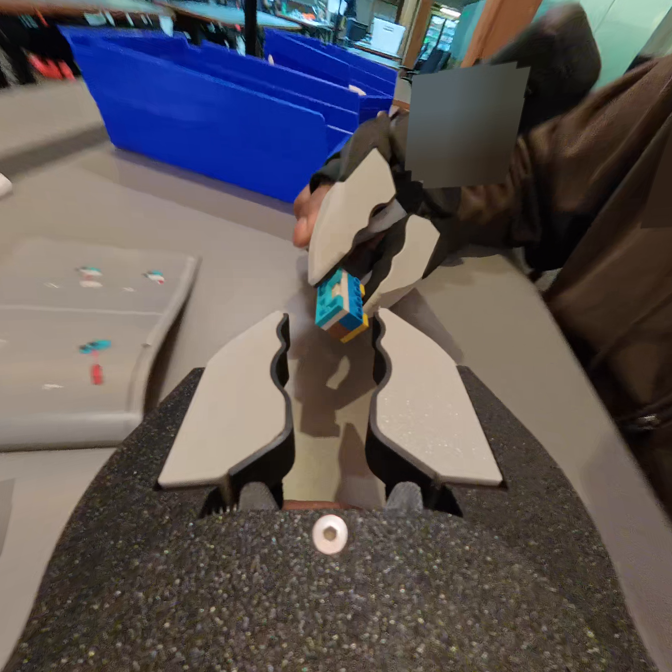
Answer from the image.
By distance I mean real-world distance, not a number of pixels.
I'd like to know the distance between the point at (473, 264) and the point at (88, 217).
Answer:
Around 414 millimeters
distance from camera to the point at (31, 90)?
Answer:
Around 434 millimeters
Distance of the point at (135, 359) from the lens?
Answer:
Around 153 millimeters
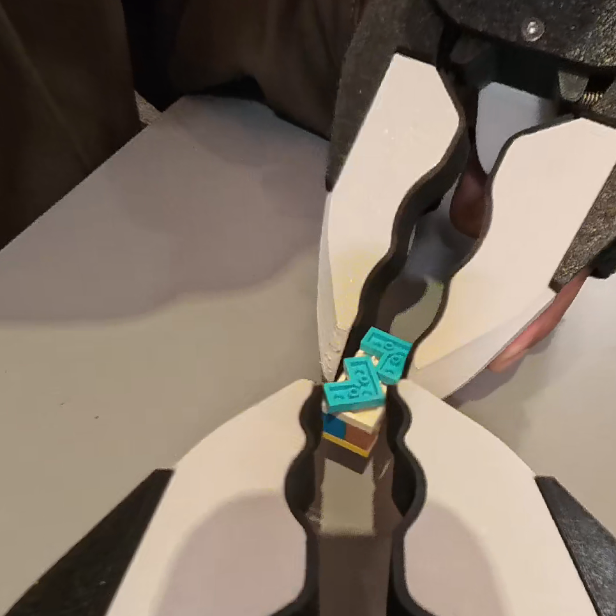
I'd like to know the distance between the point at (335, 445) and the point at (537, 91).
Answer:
Around 125 millimeters
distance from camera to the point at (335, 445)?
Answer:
Around 179 millimeters
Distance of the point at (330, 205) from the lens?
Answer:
Around 160 millimeters
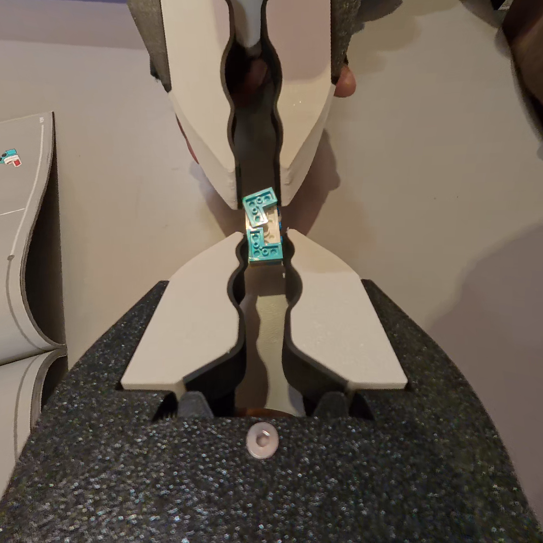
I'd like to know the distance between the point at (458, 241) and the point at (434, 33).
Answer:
Around 192 millimeters
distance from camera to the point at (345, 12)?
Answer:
Around 104 millimeters
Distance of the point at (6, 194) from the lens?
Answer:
Around 163 millimeters
